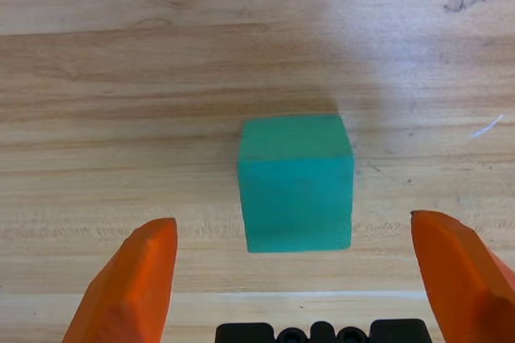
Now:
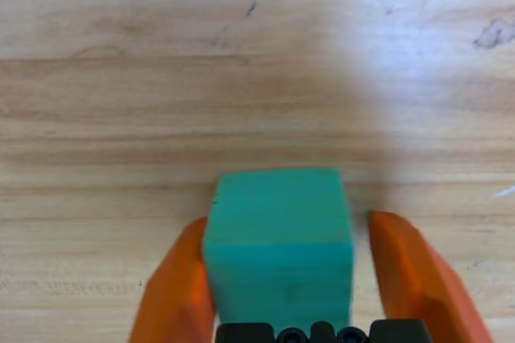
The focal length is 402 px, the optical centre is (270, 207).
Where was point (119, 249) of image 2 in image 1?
[159, 195]
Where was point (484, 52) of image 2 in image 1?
[453, 15]
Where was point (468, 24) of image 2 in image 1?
out of view
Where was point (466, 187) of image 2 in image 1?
[446, 130]
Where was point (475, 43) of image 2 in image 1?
[445, 7]
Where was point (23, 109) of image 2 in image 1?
[88, 72]
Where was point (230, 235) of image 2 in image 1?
[258, 159]
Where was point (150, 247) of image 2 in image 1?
[185, 192]
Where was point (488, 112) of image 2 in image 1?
[459, 64]
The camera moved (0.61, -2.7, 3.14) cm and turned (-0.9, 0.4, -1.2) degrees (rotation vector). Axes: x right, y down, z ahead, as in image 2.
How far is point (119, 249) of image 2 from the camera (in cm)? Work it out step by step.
Match in image 1: (159, 195)
Lens distortion: small
With the camera's turn undone = (159, 195) rotated by (0.9, -0.4, 1.2) degrees = (156, 186)
Parallax in y = 186 - 249 = -63 px
Pixels from centre = 186 - 207 = -21 px
Depth = (focal length * move down - pixels from centre * move ahead) / parallax = (402 * (-2.7) - (-21) * 3.14) / (-63) = (-1085.4 - (-65.94)) / (-63) = -1019.46 / (-63) = 16.2 cm
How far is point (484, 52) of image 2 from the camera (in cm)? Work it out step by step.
Match in image 1: (453, 15)
Lens distortion: small
With the camera's turn undone = (453, 15) rotated by (0.9, -0.4, 1.2) degrees = (455, 12)
Parallax in y = 12 - 52 = -40 px
Pixels from centre = 12 - 207 = -195 px
Depth = (focal length * move down - pixels from centre * move ahead) / parallax = (402 * (-2.7) - (-195) * 3.14) / (-40) = (-1085.4 - (-612.3)) / (-40) = -473.1 / (-40) = 11.8 cm
